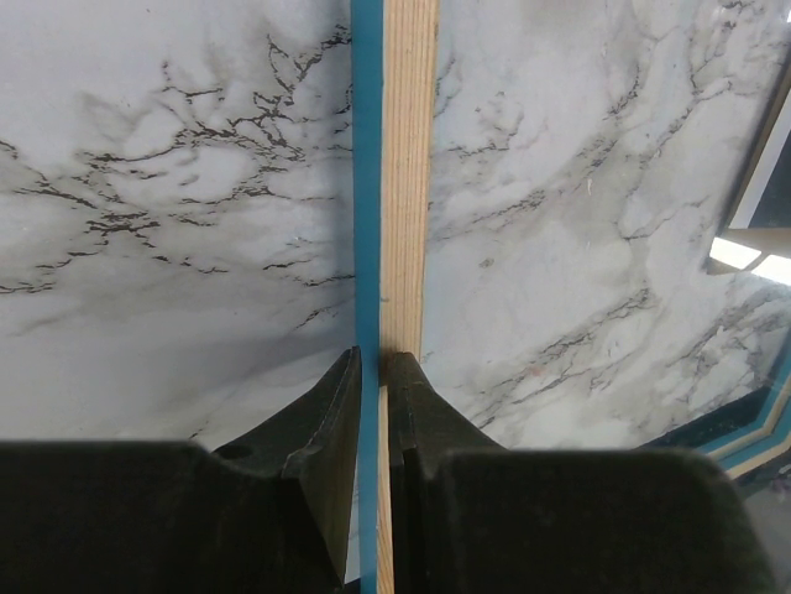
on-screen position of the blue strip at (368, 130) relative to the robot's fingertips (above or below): above
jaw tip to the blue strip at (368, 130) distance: 68 mm
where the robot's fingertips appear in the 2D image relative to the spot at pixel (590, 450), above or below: above
